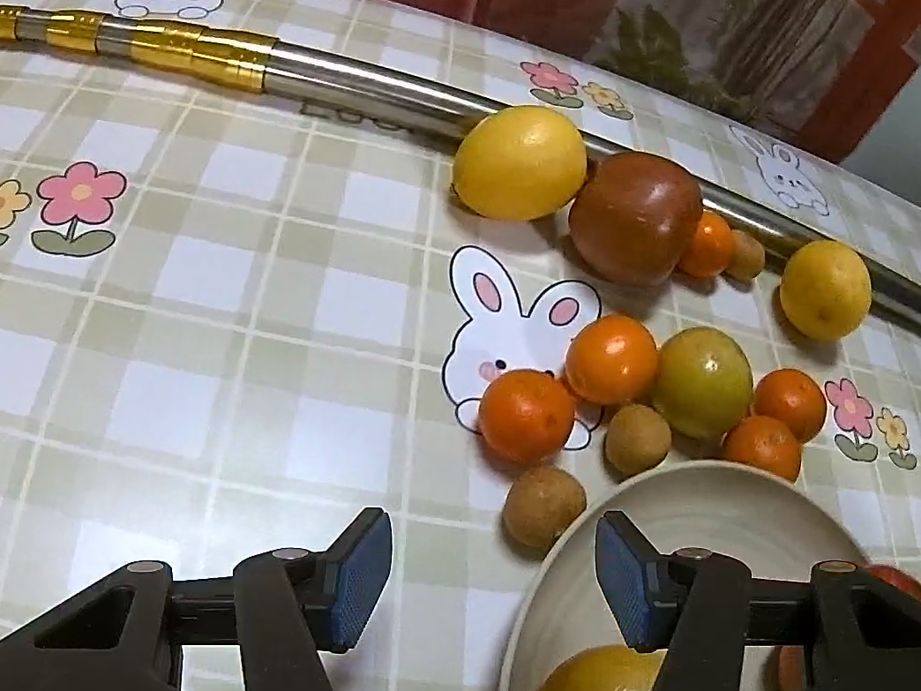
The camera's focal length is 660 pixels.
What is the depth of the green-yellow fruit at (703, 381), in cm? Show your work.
True span ≈ 4.7 cm
Opposite edges: (684, 438), (721, 331)
Apparent span = √((721 − 684)² + (438 − 331)²) = 113 px
Depth = focal length × true span ÷ apparent span = 660 × 4.7 ÷ 113 = 27.5 cm
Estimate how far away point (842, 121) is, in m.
0.690
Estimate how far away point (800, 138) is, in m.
0.713
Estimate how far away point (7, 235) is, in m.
0.211
